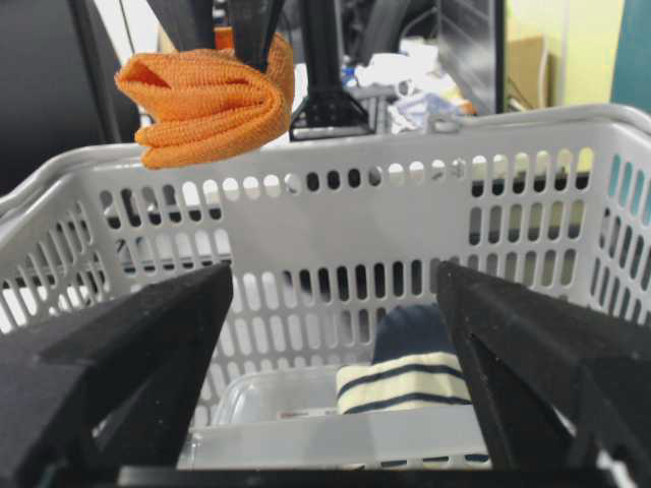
Query: is the spot at pixel (644, 308) more distant from the lens than the spot at pixel (151, 294)
Result: yes
Query: Compute the norm of the vector from the striped cloth roll at (407, 381) to the spot at pixel (151, 294). Roughly is fine.
Result: 11 in
Query: Depth to the spot at pixel (515, 448), please. Roughly is fine.
Result: 5 in
Query: Estimate depth: the striped cloth roll at (407, 381). Roughly is fine.
Result: 15 in
Query: Depth estimate for the spot at pixel (177, 263), please. Roughly is fine.
Result: 20 in
Query: Figure out whether the spot at pixel (17, 453) or the spot at pixel (537, 304) is nearer the camera.
Result: the spot at pixel (17, 453)
